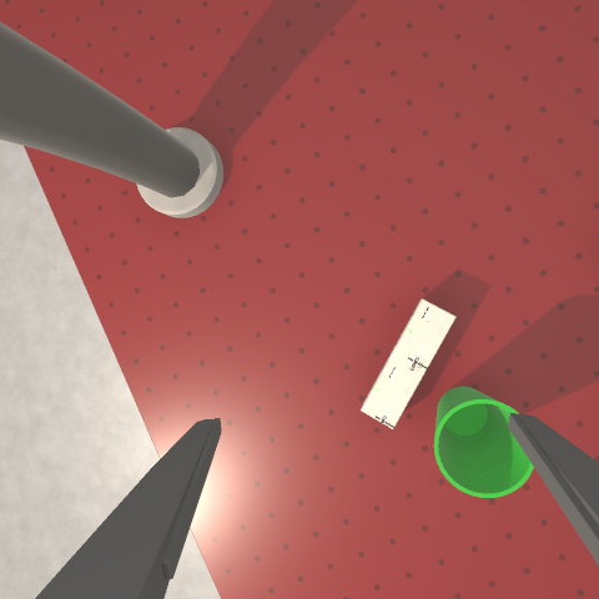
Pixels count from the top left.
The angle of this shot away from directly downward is 13°.
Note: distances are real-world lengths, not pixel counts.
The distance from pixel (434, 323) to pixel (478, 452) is 11.4 cm.
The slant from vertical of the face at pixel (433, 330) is 90°.
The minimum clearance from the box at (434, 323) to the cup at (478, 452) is 2.5 cm.
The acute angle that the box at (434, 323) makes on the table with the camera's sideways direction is 61°.
